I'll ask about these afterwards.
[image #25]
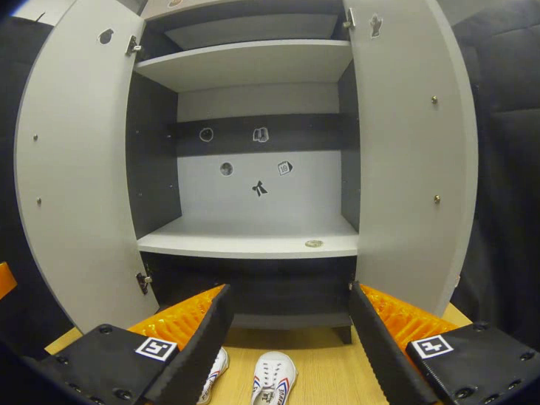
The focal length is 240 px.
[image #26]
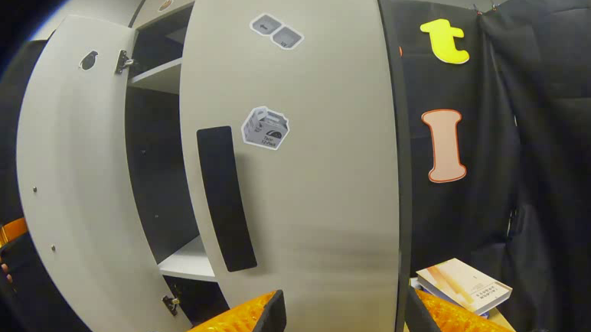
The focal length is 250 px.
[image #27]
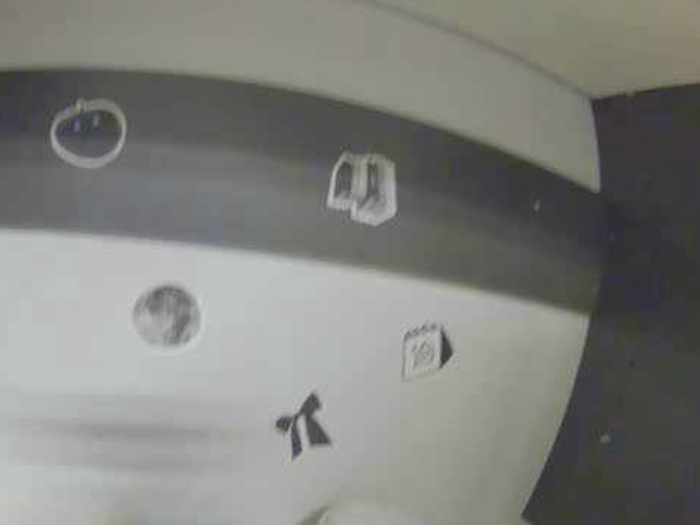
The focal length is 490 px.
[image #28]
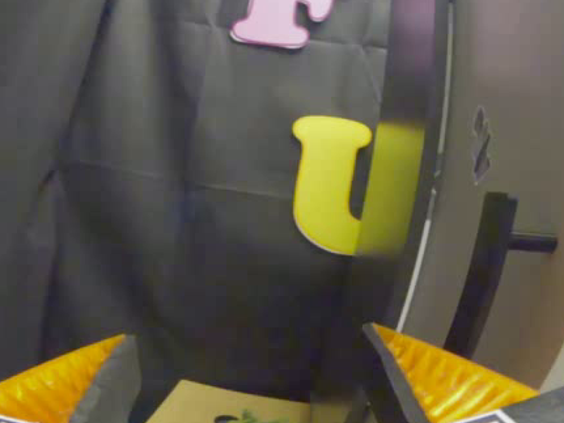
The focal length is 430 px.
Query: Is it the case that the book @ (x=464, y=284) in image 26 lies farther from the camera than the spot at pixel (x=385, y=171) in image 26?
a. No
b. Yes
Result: b
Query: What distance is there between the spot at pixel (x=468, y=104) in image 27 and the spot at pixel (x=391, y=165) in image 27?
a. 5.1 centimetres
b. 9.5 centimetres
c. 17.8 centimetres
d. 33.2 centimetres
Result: b
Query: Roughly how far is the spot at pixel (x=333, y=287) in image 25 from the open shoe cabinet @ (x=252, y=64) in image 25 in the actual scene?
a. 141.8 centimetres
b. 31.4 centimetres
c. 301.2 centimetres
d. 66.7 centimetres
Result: d
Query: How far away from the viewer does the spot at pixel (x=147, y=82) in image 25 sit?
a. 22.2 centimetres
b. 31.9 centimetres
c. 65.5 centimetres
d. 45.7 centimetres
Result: d
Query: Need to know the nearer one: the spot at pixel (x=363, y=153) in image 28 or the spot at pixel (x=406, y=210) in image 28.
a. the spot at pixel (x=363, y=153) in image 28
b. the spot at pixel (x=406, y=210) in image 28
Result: b
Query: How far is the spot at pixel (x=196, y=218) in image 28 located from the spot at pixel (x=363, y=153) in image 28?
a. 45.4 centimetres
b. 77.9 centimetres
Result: a
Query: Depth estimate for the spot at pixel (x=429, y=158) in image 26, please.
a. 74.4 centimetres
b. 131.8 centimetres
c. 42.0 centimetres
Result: a
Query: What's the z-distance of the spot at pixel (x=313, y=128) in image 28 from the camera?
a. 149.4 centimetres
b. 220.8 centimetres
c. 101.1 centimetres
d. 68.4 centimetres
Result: c
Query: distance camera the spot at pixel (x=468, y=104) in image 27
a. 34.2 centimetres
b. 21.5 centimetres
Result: a
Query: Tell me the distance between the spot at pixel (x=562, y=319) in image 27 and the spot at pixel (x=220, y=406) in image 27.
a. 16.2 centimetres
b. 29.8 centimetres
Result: b
